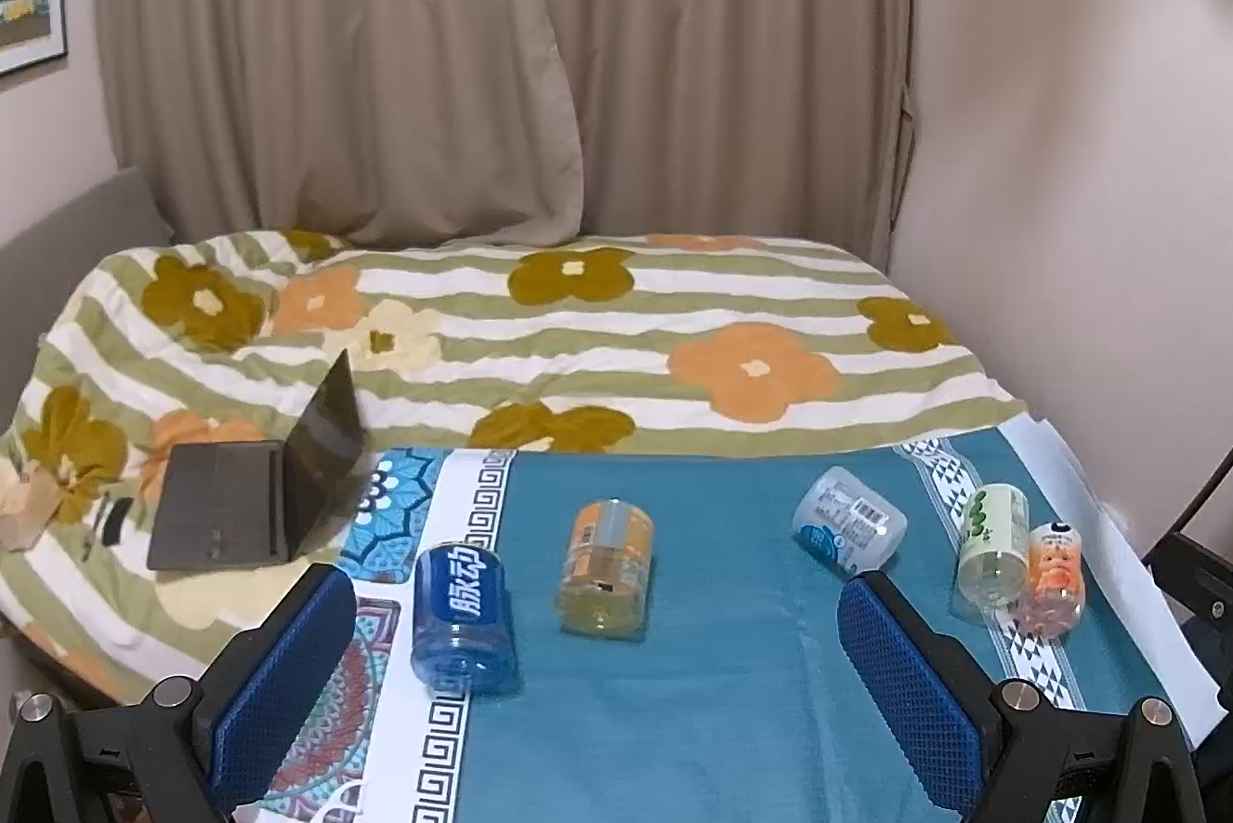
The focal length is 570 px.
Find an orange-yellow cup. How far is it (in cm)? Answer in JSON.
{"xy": [607, 569], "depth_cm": 36.1}
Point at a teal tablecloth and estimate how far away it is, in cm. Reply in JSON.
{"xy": [697, 720], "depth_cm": 32.8}
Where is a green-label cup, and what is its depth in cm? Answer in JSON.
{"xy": [990, 552], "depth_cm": 35.0}
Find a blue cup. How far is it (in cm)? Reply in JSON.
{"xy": [464, 616], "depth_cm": 32.8}
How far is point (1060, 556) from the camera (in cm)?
33.7
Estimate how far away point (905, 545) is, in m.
0.434
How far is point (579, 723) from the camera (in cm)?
32.7
